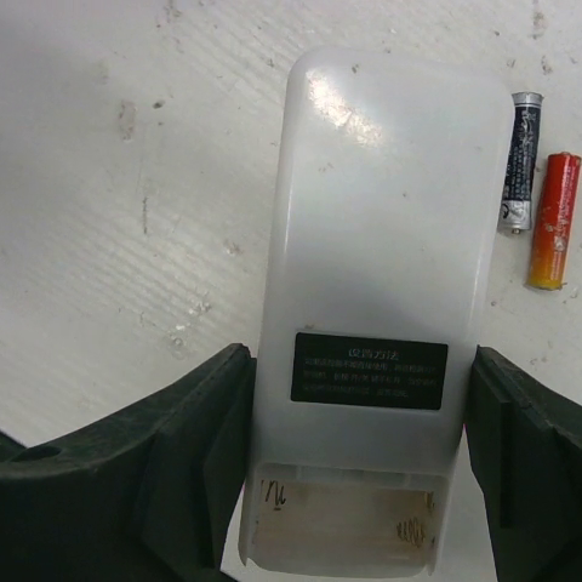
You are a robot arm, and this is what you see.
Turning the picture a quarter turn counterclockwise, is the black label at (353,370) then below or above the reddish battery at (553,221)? below
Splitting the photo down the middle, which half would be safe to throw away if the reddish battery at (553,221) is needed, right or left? left
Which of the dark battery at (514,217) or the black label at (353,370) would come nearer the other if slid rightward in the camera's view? the black label
